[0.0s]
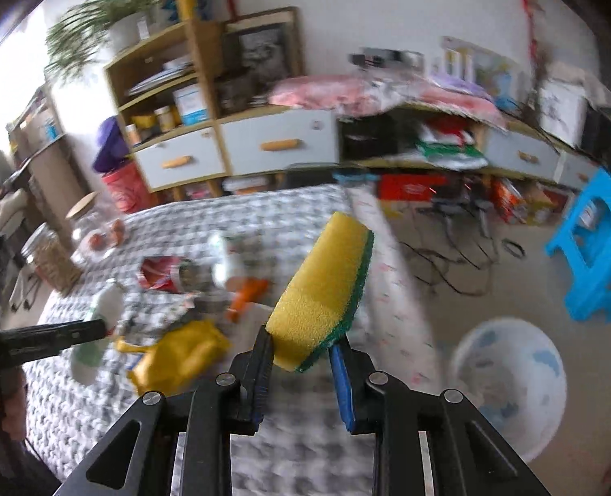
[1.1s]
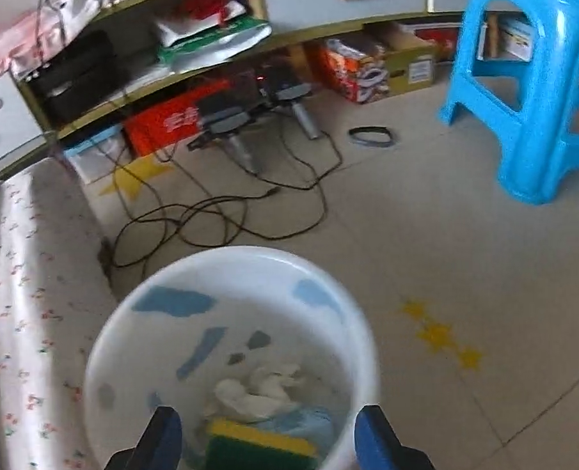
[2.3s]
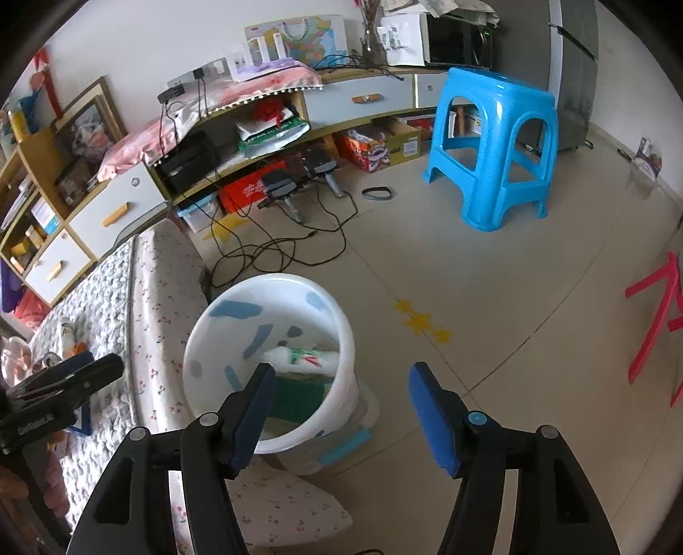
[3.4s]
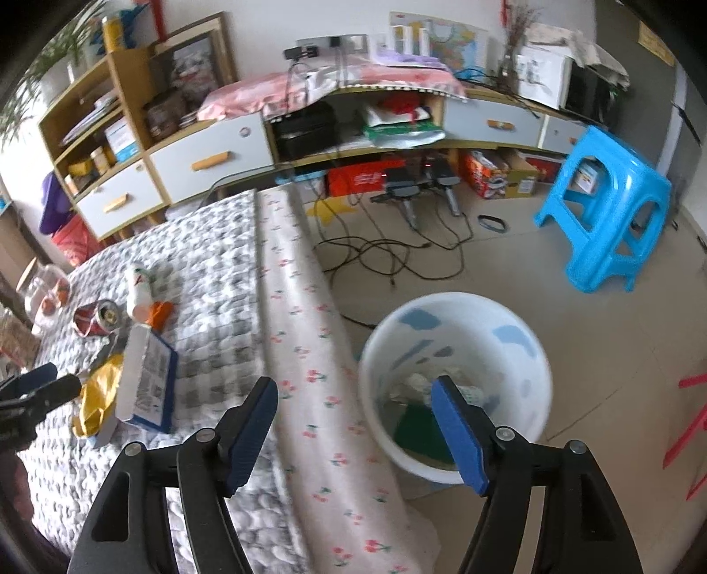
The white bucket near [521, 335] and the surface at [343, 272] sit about 534mm from each other.
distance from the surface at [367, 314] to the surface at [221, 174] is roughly 603mm
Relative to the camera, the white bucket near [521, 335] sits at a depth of 243mm.
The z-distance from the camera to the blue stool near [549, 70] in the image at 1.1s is 548mm.
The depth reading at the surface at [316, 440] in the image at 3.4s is 200mm.
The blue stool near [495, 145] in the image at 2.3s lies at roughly 513mm from the camera.
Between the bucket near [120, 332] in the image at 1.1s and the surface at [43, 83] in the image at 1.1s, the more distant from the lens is the surface at [43, 83] in the image at 1.1s.
